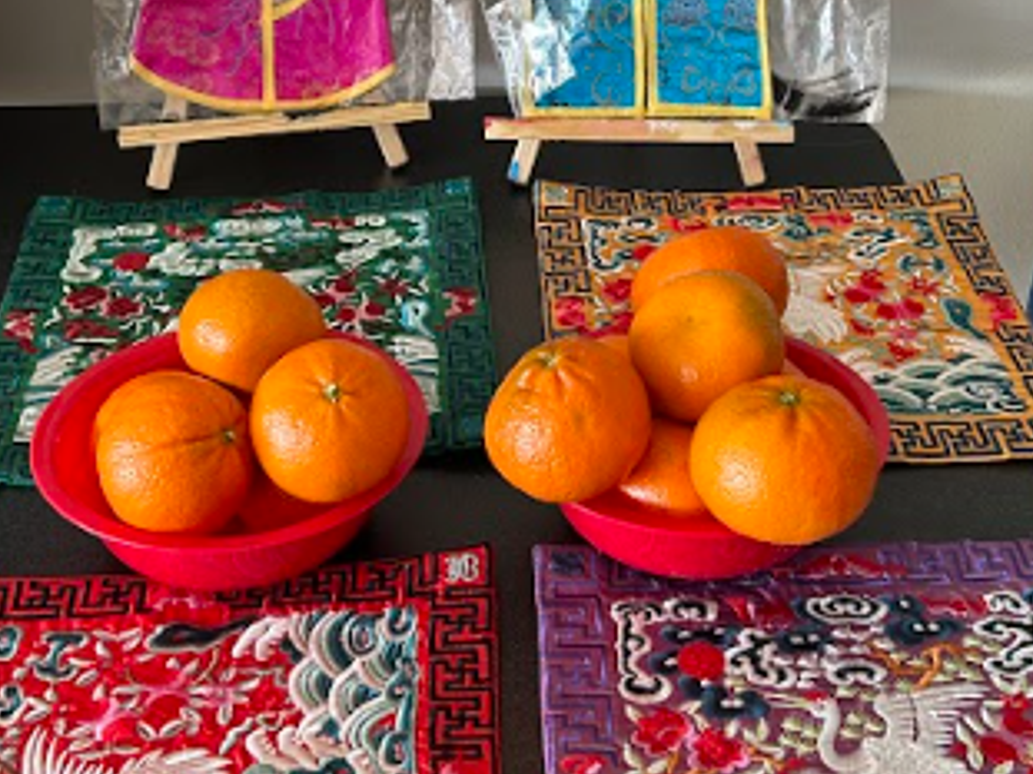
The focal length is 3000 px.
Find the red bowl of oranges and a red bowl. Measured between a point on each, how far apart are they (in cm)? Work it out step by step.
Red bowl of oranges: at (695, 420), depth ≈ 118.3 cm
Red bowl: at (200, 556), depth ≈ 113.8 cm
Difference across the image ≈ 19.5 cm
Depth difference = 118.3 − 113.8 = 4.5 cm
Distance = √(difference across the image² + depth difference²) = √(19.5² + 4.5²) = 20.0 cm
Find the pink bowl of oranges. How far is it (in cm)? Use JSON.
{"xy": [230, 440], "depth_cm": 115.2}
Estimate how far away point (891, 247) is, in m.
1.438
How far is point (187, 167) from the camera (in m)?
1.535
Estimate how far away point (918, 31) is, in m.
1.699
